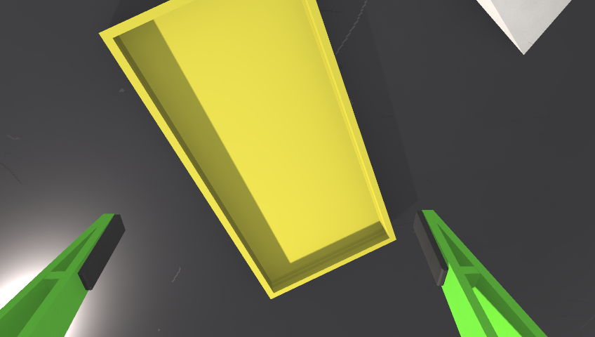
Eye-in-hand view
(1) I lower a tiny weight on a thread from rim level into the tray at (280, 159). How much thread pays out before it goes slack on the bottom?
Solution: 11 millimetres
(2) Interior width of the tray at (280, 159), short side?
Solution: 80 millimetres
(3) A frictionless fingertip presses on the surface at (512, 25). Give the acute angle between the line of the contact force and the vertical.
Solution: 13 degrees
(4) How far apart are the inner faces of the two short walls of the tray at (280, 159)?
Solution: 163 millimetres
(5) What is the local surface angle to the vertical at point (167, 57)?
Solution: 90 degrees
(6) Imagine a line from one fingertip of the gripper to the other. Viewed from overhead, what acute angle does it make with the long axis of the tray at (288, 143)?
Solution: 68 degrees
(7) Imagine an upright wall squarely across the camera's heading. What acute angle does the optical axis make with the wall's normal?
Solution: 61 degrees
